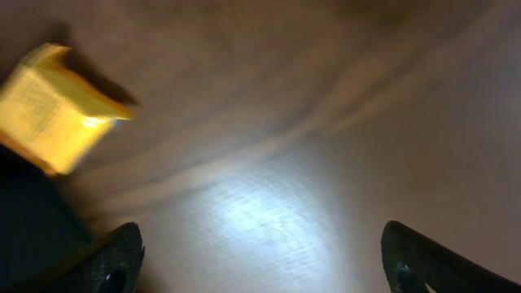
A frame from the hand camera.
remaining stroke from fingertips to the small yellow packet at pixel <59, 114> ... 7 cm
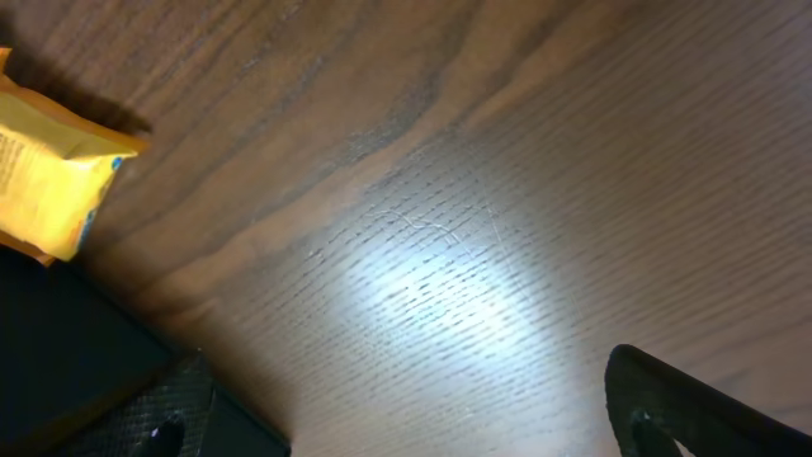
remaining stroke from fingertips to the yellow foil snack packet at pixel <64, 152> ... 7 cm
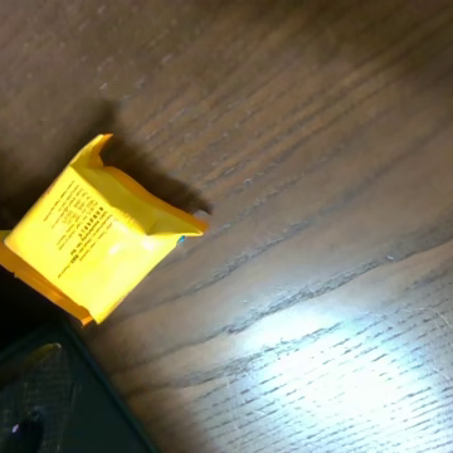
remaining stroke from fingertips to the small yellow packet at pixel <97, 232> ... 7 cm
